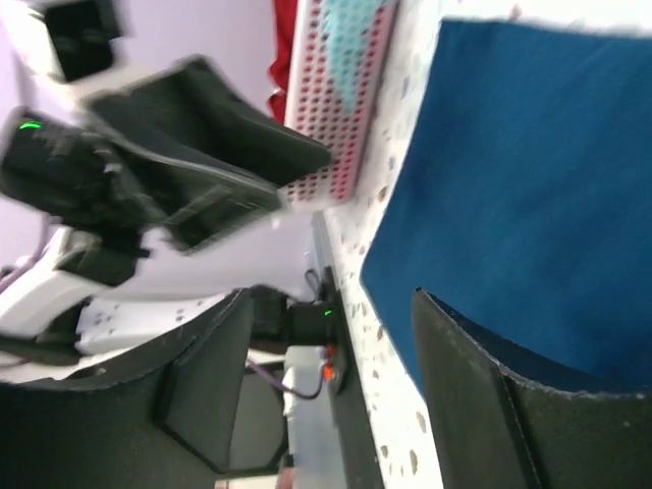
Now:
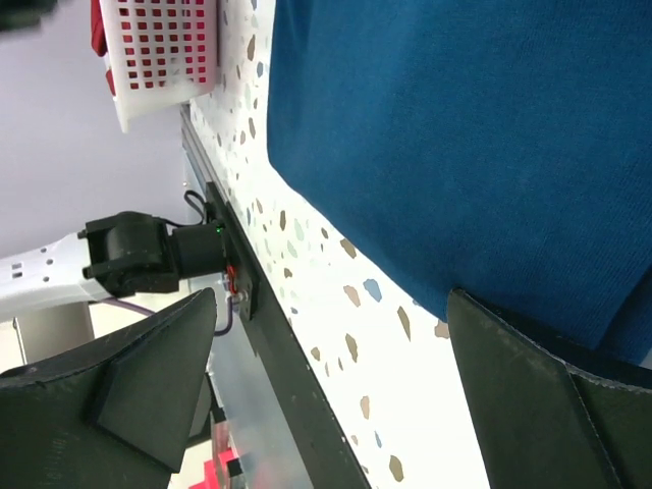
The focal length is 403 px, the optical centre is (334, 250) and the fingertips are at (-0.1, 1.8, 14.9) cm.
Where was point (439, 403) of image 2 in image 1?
out of view
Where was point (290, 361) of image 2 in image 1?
[363, 447]
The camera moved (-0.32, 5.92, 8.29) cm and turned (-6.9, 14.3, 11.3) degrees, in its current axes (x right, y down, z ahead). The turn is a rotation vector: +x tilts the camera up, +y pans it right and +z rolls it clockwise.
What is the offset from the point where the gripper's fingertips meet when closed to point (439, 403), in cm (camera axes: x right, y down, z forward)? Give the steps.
In image 1: out of view, so can't triangulate
Estimated depth ≈ 19.4 cm
Right of the camera = (x - centre x) × depth / focal length = (439 - 334) × 19.4 / 403 = 5.1 cm
Down from the camera = (y - centre y) × depth / focal length = (403 - 250) × 19.4 / 403 = 7.4 cm
From the fingertips = (right, down, depth) - fingertips = (5.1, 7.4, 19.4) - (-0.1, 1.8, 14.9) = (5.2, 5.6, 4.5) cm
Between the fingers? no
